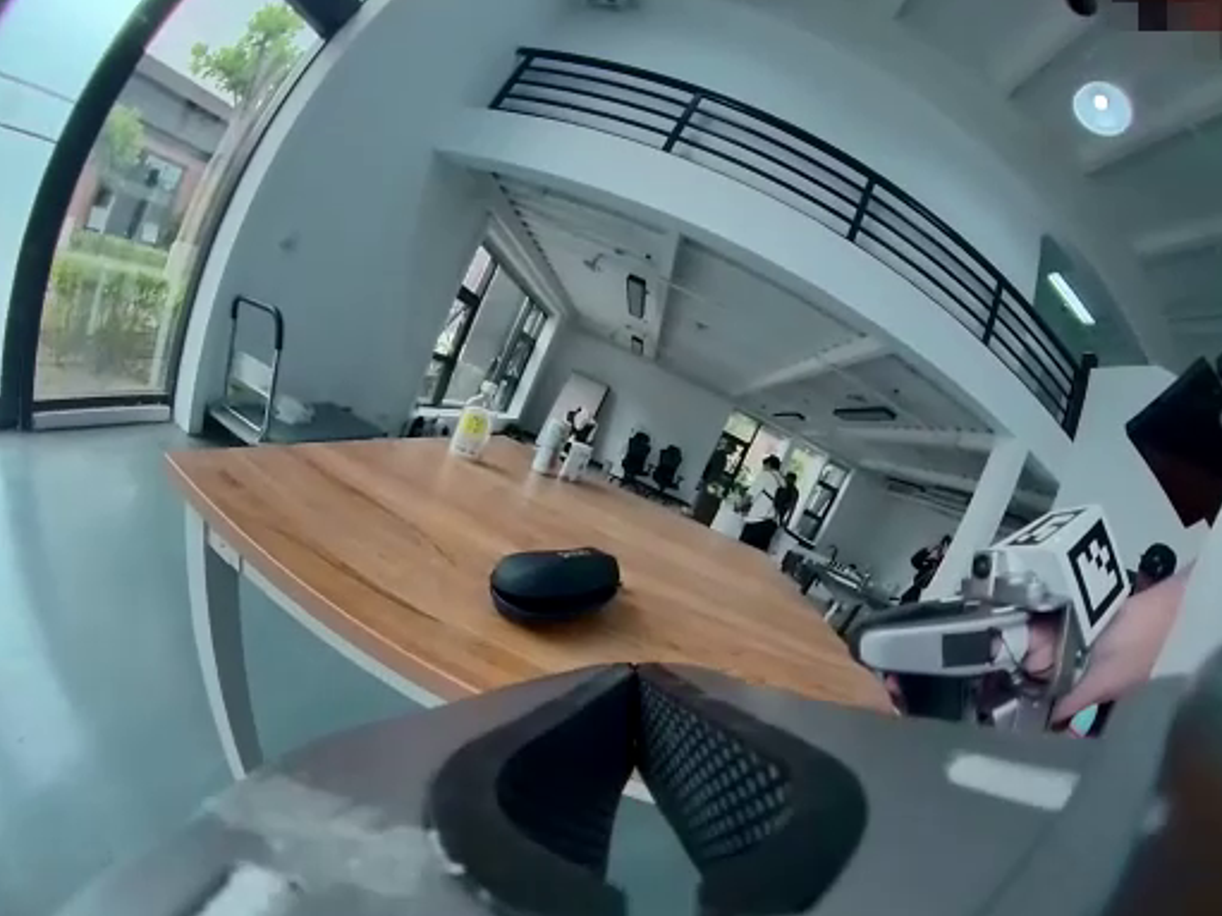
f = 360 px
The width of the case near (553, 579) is 6.5 cm.
